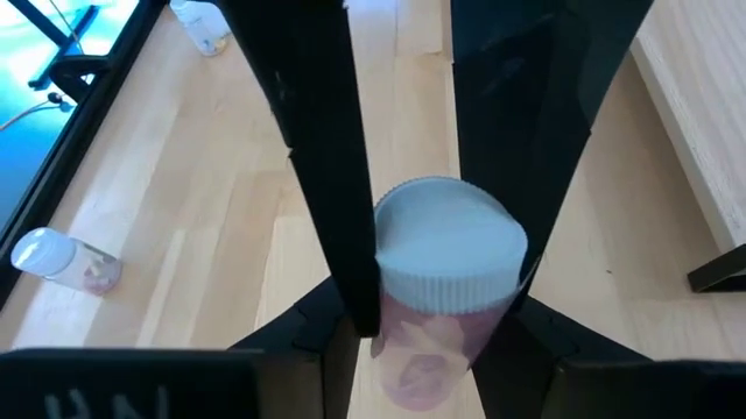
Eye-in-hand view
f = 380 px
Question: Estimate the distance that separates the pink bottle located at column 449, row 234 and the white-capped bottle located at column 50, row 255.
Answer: 32.2 centimetres

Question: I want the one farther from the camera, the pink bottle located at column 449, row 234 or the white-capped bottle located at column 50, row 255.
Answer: the white-capped bottle

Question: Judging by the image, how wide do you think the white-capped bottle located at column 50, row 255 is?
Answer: 3.5 centimetres

